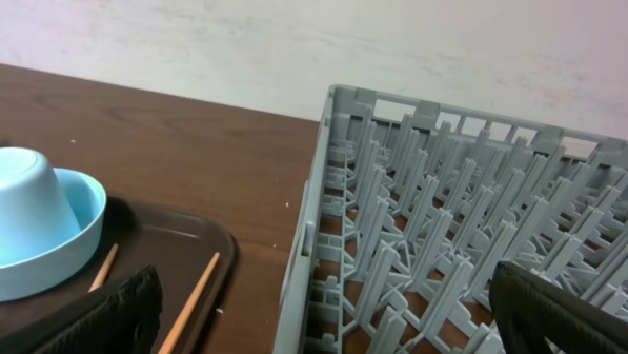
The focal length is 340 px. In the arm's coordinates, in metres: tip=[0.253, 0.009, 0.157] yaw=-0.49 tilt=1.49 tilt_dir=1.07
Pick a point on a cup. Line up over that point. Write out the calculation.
Cup: at (29, 217)
Where the gripper would land: below the image
Gap right in the image ≈ -0.188 m
Gap up in the image ≈ 0.122 m
Image right, in the arm's axes = (cos(yaw), sin(yaw)) = (cos(-0.49), sin(-0.49)) = (0.882, -0.471)
Image up, in the arm's axes = (-sin(yaw), cos(yaw)) = (0.471, 0.882)
Move = gap right × image right + gap up × image up = -0.188 × (0.882, -0.471) + 0.122 × (0.471, 0.882) = (-0.108, 0.196) m
Goal = tip + move = (0.253, 0.009) + (-0.108, 0.196) = (0.145, 0.205) m
Length of the move = √((-0.108)² + 0.196²) = 0.224 m
Lined up before the move (within 0.02 m)? 0.224 ≥ 0.02, so no
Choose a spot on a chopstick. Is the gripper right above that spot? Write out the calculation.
Chopstick: at (177, 329)
Where the gripper would land: below the image
Gap right in the image ≈ -0.080 m
Gap up in the image ≈ 0.090 m
Image right, in the arm's axes = (cos(yaw), sin(yaw)) = (cos(-0.49), sin(-0.49)) = (0.882, -0.471)
Image up, in the arm's axes = (-sin(yaw), cos(yaw)) = (0.471, 0.882)
Move = gap right × image right + gap up × image up = -0.080 × (0.882, -0.471) + 0.090 × (0.471, 0.882) = (-0.028, 0.117) m
Goal = tip + move = (0.253, 0.009) + (-0.028, 0.117) = (0.225, 0.126) m
Length of the move = √((-0.028)² + 0.117²) = 0.120 m
Lined up (within 0.02 m)? 0.120 ≥ 0.02, so no
